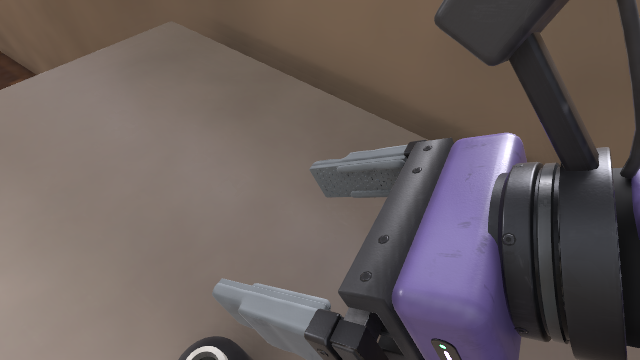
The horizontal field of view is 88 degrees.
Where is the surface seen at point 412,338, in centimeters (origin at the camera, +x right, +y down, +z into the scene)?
(3.2, 5.5, 11.6)

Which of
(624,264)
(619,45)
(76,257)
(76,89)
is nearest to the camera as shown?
(624,264)

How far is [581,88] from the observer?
0.459 metres

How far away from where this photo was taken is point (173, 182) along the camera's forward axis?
42.6cm

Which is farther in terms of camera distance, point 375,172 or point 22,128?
point 22,128

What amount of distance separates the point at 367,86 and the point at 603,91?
36.1 centimetres

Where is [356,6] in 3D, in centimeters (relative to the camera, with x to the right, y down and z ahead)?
(6.2, -29.6, 56.5)

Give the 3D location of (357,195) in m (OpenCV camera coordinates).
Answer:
(0.026, 0.011, 0.226)

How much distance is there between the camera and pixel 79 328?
0.308 m

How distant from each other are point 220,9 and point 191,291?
2.127 ft

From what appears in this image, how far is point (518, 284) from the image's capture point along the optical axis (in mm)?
100

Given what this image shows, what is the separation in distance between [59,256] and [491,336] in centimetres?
41.4

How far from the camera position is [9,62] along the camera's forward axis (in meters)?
1.827

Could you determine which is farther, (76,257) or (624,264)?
(76,257)

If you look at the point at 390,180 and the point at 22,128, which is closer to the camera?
the point at 390,180

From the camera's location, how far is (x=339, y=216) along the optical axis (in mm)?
416

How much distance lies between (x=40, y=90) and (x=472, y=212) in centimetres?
65.3

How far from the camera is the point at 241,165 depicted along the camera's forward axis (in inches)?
17.95

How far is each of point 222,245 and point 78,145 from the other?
0.861 ft

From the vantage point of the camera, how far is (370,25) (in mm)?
572

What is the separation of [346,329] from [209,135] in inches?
16.76

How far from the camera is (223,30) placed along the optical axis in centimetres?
78.0

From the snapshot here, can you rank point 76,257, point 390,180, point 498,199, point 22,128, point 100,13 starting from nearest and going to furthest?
point 498,199 < point 390,180 < point 76,257 < point 22,128 < point 100,13
